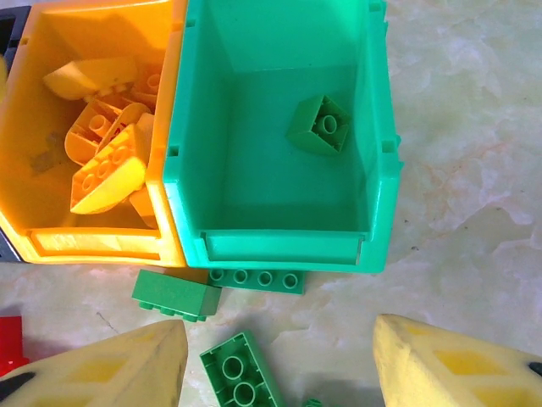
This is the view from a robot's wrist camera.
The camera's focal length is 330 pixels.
Prompt: To centre the orange bin near (66,31), which direction would be counterproductive to pan, left or right?
Response: Right.

Prompt: With 12 o'clock as straight ahead, which is closer to the direction of the orange bin near (66,31) for a viewer in front of the camera looking back at it: 9 o'clock or 3 o'clock?
Response: 3 o'clock.

